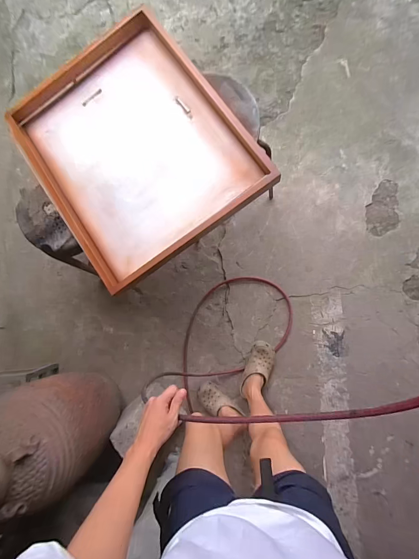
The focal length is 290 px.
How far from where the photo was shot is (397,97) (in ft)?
4.26

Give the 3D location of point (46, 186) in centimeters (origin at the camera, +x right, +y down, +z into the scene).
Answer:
(-54.3, -31.0, 96.4)

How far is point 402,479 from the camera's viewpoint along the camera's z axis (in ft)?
3.88

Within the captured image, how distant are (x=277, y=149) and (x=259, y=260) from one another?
1.702 ft

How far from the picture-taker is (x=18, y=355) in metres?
1.45

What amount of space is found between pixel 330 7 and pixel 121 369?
1939 millimetres

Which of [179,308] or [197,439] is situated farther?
[179,308]

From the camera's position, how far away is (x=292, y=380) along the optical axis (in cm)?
123.1

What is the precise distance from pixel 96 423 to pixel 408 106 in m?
1.79

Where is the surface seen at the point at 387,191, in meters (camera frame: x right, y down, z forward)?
(0.763, -0.376, 1.260)

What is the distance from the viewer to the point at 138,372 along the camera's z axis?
4.320ft

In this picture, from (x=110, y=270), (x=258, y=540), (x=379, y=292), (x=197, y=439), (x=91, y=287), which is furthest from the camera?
(x=91, y=287)

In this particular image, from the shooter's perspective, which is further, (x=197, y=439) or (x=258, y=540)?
(x=197, y=439)

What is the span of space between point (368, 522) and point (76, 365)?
140.2 cm

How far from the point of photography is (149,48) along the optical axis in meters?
0.97

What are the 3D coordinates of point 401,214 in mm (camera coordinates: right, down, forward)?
(805, -274, 1237)

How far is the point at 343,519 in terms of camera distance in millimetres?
1169

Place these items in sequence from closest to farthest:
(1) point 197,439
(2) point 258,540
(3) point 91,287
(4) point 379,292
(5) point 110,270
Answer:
(2) point 258,540, (1) point 197,439, (5) point 110,270, (4) point 379,292, (3) point 91,287

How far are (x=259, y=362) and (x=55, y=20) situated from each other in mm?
2094

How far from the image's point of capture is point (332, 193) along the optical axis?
1.29 meters

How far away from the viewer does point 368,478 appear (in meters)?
1.20

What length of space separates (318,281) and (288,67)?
1.00m
